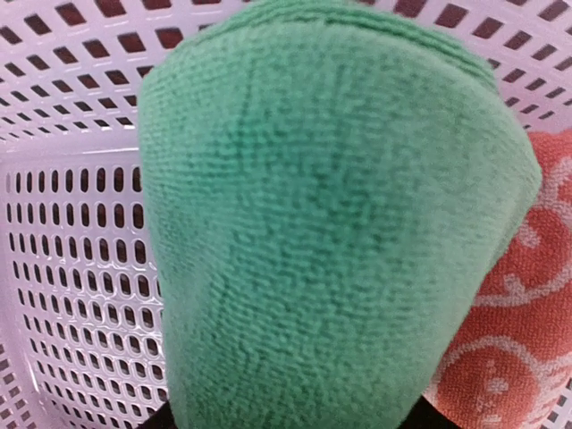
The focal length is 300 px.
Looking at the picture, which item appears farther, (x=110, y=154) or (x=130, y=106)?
(x=110, y=154)

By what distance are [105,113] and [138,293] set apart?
84mm

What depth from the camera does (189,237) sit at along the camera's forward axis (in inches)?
2.54

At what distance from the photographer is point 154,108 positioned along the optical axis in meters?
0.066

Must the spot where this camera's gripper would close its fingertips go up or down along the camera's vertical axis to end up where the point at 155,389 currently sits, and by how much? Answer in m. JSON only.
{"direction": "down", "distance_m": 0.042}

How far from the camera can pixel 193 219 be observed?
6.3 cm

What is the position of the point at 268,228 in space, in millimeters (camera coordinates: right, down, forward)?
(-4, 3, 53)

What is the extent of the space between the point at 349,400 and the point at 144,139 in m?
0.077

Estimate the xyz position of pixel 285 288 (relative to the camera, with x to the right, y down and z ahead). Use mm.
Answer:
(-1, 13, 52)

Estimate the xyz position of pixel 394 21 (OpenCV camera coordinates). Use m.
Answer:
(0.021, -0.039, 0.051)

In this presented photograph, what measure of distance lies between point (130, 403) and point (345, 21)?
20.1 cm

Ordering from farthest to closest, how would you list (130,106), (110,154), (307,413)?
(110,154)
(130,106)
(307,413)

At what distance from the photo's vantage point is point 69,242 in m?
0.125

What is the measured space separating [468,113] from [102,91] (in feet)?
0.335

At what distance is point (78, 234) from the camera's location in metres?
0.125

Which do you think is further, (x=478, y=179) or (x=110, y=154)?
(x=110, y=154)

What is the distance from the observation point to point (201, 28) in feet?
0.193

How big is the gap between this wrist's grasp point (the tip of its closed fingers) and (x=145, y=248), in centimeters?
8.6

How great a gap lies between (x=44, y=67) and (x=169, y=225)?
63 millimetres

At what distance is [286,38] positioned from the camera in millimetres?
50

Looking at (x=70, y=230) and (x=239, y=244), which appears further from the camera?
(x=70, y=230)

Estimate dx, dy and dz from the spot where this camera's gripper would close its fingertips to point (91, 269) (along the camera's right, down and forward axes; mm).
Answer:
(-101, -26, 35)

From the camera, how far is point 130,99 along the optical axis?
0.086 m

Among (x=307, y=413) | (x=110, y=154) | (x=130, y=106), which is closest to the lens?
(x=307, y=413)

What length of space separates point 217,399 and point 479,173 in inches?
2.78

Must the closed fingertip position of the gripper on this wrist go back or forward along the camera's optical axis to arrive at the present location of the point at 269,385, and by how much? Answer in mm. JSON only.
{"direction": "back", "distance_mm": 42}

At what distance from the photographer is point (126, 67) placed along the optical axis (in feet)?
0.228
